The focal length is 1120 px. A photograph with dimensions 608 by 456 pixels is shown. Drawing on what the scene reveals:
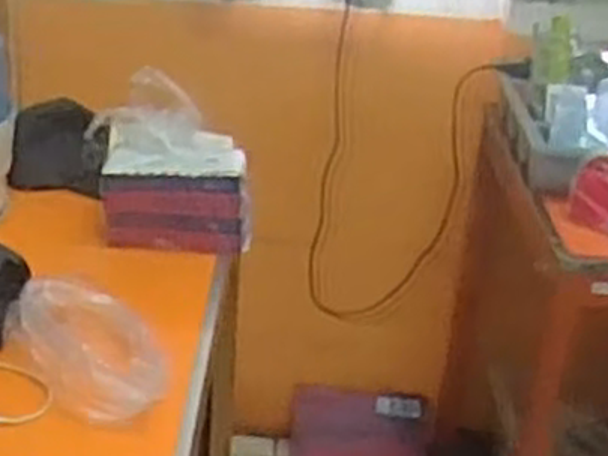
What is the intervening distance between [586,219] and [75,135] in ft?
2.343

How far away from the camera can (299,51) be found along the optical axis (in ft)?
6.943

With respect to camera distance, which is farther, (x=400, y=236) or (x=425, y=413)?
(x=425, y=413)

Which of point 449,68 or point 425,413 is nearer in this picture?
point 449,68

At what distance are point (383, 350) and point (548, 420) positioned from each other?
613 millimetres

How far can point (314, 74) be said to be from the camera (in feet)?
6.953

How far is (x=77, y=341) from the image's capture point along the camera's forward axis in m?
1.169

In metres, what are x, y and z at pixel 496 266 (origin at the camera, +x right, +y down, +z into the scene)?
(0.380, 0.076, 2.244)

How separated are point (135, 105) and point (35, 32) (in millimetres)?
845

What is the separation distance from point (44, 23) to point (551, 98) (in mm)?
1065

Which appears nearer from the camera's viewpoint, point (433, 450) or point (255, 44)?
point (255, 44)

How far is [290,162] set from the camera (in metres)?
2.213

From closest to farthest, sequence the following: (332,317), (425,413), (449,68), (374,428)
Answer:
1. (449,68)
2. (332,317)
3. (425,413)
4. (374,428)

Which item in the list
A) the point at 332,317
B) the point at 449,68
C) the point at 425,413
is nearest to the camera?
the point at 449,68

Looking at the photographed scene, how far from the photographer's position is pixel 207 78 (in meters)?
2.196

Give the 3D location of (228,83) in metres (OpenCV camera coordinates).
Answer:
(-0.146, -0.282, 2.189)

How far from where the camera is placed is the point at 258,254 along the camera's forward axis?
231.3 cm

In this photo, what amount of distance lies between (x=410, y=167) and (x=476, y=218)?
0.542 feet

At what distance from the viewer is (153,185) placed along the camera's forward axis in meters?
1.430

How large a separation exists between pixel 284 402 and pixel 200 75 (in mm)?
728

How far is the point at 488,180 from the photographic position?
2.114 m

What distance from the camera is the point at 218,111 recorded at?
2245 mm

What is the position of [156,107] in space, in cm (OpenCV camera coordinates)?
(-19.5, -16.0, 148.5)
